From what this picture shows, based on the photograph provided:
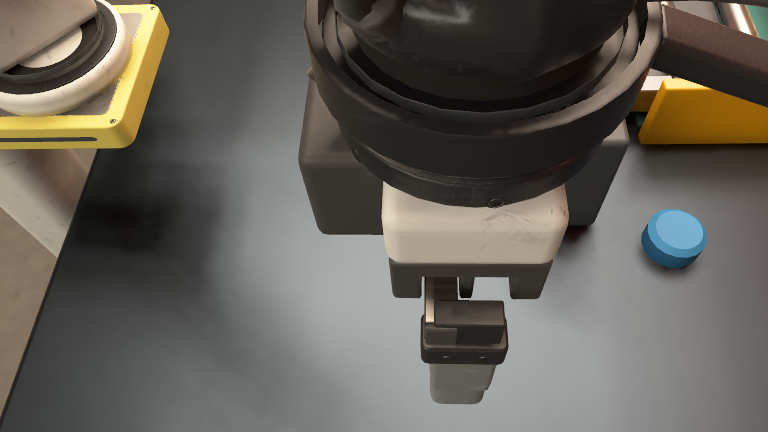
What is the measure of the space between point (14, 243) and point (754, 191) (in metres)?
1.77

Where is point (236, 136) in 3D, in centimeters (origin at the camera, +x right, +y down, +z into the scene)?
(-17.7, -9.5, 72.5)

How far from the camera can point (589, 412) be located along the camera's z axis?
0.53 meters

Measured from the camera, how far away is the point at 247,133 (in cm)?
72.6

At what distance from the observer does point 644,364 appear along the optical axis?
1.808 ft

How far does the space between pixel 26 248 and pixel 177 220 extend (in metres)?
1.26

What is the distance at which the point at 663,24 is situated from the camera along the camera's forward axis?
0.12 metres

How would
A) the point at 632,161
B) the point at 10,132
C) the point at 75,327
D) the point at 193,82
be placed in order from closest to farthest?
the point at 10,132
the point at 75,327
the point at 632,161
the point at 193,82

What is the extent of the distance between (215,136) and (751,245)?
1.958 feet

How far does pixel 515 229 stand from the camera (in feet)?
0.41

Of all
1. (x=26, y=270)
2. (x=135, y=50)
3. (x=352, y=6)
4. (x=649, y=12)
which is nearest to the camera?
(x=352, y=6)

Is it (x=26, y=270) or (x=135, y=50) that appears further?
(x=26, y=270)

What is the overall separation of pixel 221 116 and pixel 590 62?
0.68 m

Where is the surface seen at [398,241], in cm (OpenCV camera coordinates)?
(0.3, 0.6, 13.2)

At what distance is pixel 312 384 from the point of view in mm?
561

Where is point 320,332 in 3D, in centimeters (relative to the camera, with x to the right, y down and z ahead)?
(-6.2, 11.3, 58.7)

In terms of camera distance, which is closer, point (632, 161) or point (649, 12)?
point (649, 12)

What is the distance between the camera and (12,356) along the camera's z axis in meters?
1.51

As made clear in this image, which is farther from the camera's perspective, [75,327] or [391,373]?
[75,327]

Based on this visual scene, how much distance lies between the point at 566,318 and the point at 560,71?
0.51 metres

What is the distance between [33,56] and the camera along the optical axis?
53.7cm

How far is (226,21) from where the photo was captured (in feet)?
2.74

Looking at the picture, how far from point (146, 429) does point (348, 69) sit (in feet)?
1.73
